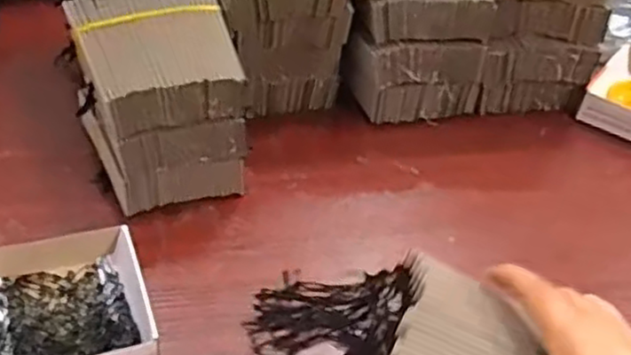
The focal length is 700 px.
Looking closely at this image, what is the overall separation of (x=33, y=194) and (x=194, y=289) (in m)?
0.152

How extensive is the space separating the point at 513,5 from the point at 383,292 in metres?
0.273

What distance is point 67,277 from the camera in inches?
17.24

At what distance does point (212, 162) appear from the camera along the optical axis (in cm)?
48.7

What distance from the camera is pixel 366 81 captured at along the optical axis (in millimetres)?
588

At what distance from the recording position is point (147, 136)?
17.77 inches

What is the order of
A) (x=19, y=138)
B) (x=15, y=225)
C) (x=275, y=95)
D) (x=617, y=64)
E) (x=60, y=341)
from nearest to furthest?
1. (x=60, y=341)
2. (x=15, y=225)
3. (x=19, y=138)
4. (x=275, y=95)
5. (x=617, y=64)

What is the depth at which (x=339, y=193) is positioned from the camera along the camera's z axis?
1.765 feet

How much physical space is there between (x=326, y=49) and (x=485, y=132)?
153mm

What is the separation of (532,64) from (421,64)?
9.7cm

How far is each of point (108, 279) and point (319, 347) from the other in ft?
0.467

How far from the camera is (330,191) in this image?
0.537 m

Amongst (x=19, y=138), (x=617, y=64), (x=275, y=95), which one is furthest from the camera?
(x=617, y=64)

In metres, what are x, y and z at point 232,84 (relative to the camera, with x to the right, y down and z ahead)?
(-0.055, -0.060, 0.457)

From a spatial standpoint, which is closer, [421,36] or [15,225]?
[15,225]

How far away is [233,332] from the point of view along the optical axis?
42.1 cm

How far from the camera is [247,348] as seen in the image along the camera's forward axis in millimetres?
413

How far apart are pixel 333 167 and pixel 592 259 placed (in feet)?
0.637

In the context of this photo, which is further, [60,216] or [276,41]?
[276,41]

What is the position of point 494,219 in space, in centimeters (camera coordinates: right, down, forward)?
(12.9, 3.2, 53.4)

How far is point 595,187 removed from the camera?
1.872 ft

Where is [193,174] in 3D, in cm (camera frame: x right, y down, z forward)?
(-8.7, -0.2, 48.7)

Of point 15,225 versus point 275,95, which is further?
point 275,95
